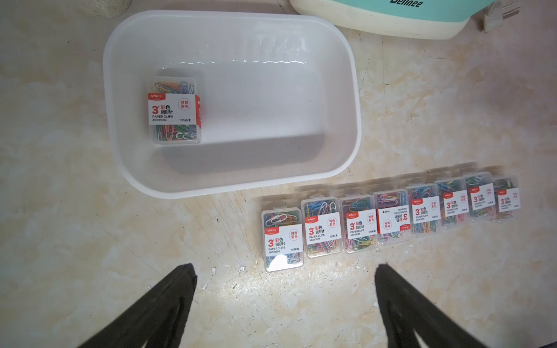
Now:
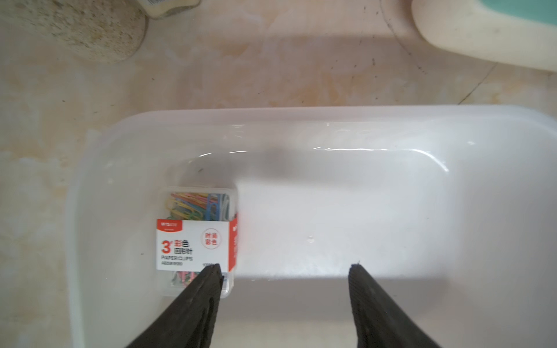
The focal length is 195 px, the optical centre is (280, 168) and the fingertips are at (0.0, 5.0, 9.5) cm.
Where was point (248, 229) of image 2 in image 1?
[207, 111]
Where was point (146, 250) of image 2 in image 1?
[141, 113]
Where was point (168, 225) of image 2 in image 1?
[156, 96]
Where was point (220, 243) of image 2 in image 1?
[190, 107]
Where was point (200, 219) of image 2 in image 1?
[176, 93]
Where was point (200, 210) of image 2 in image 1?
[175, 91]
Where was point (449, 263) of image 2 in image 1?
[324, 125]
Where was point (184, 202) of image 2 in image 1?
[165, 87]
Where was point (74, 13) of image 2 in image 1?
out of view
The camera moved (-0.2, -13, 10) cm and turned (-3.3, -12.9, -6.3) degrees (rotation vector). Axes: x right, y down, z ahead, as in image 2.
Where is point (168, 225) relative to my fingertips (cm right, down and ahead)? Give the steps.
Same point in image 1: (156, 96)
Lens distortion: small, but non-square pixels can throw off triangulation
Depth by eye ~ 12.6 cm
Right of the camera ~ -7.2 cm
Down from the camera ~ 3.5 cm
From the fingertips = (right, down, depth) - fingertips = (-7.2, 3.5, 12.6) - (0.0, 5.0, 9.5) = (-7.2, -1.5, 3.1) cm
Is that point where the fingertips would close? no
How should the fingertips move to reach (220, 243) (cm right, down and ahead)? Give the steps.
Same point in image 1: (190, 107)
Lens distortion: small, but non-square pixels can throw off triangulation
Depth by eye ~ 12.7 cm
Right of the camera ~ -3.9 cm
Down from the camera ~ 4.6 cm
From the fingertips = (right, down, depth) - fingertips = (-3.9, 4.6, 12.7) - (0.0, 5.0, 9.5) = (-3.9, -0.4, 3.2) cm
Is that point where the fingertips would close? no
